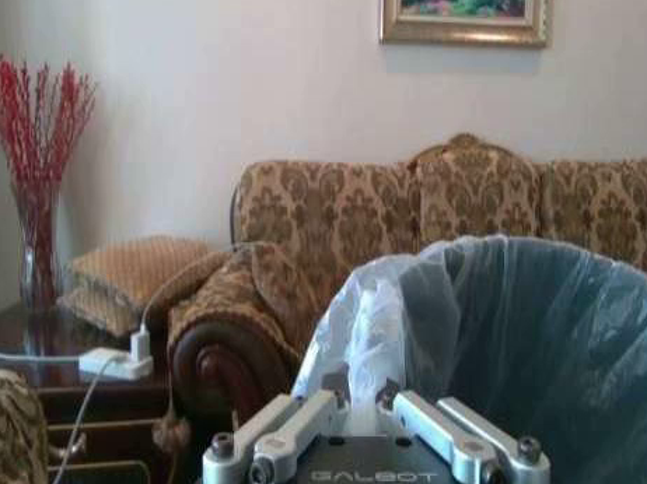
[request] How far is the spot at <158, 116> from where the picture was taken?
[reply] 2.04 m from the camera.
[request] So how far away from us is the spot at <125, 188> in this picture?
[reply] Its depth is about 2.05 m.
[request] What's the camera's distance to the spot at <60, 203>?
[reply] Somewhere near 2.03 m.
